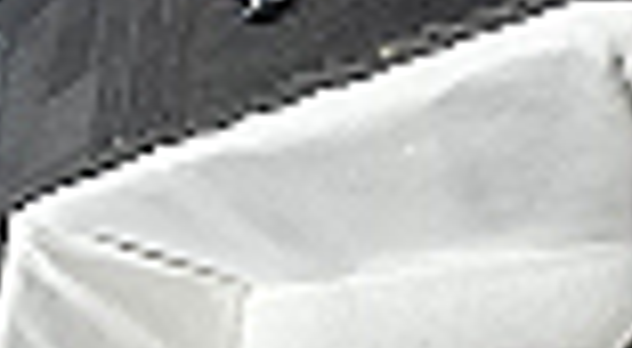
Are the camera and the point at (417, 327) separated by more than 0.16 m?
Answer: Yep.
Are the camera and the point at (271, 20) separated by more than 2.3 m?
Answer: Nope.
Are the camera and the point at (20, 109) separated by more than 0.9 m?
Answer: Yep.
